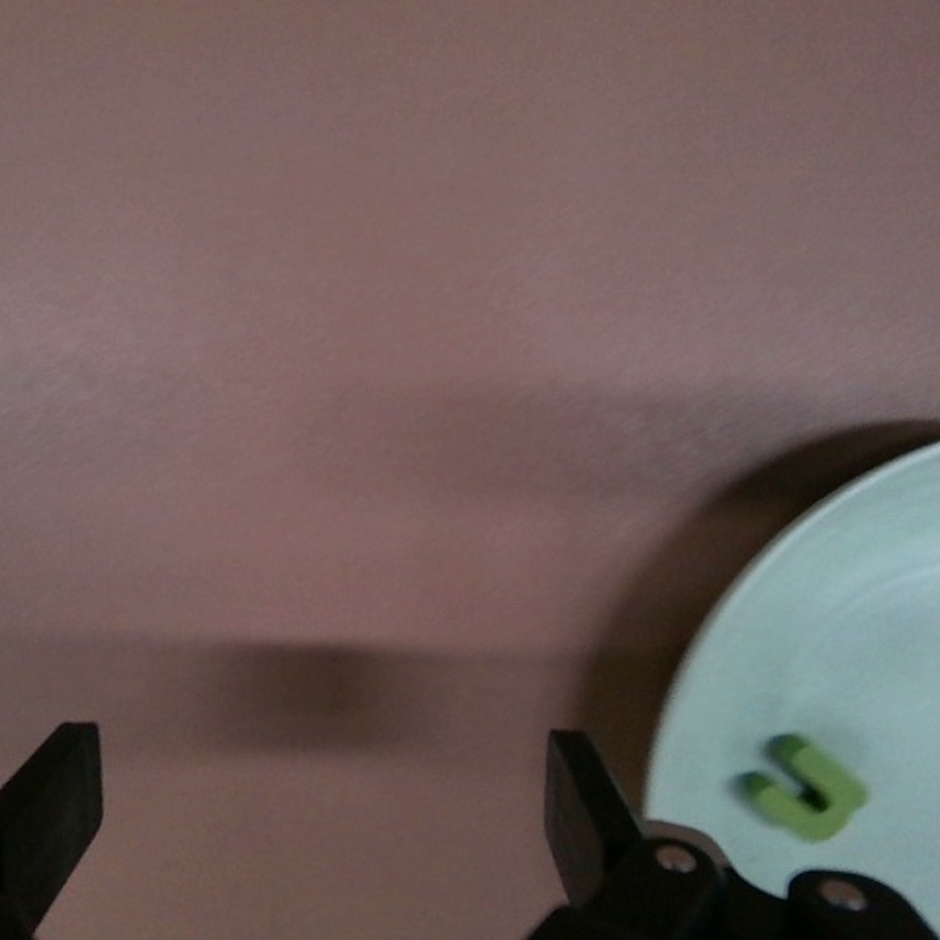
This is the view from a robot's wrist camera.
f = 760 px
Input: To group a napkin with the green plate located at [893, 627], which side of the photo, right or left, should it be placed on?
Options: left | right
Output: right
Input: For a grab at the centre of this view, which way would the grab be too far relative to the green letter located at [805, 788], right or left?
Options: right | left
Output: left
